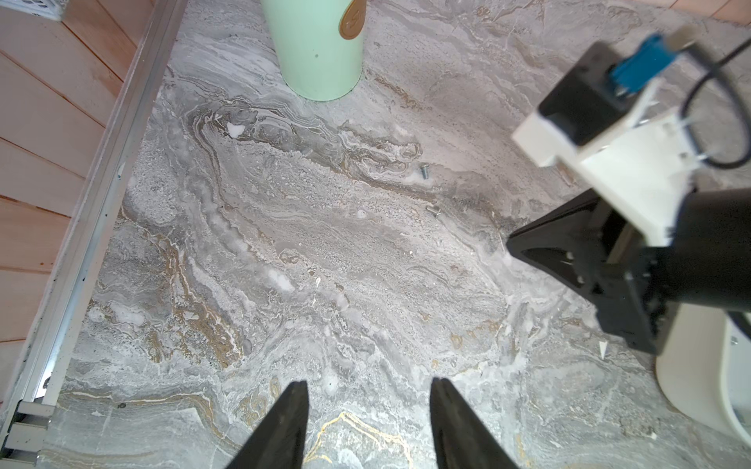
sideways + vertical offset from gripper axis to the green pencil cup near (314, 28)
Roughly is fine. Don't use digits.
left: five centimetres, then up: fourteen centimetres

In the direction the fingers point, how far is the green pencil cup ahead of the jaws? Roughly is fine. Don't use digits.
twenty-four centimetres

